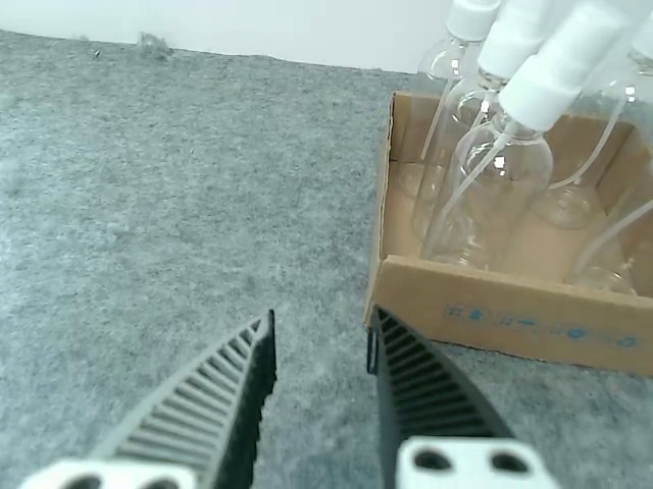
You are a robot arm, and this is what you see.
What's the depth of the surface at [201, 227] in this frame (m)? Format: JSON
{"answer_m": 0.32}
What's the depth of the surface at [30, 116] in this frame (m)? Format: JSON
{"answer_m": 0.39}
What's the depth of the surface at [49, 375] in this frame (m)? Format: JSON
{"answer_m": 0.24}
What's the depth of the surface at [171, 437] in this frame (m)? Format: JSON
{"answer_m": 0.08}
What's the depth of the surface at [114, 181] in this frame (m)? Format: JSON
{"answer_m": 0.34}
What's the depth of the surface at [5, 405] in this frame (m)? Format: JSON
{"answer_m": 0.23}
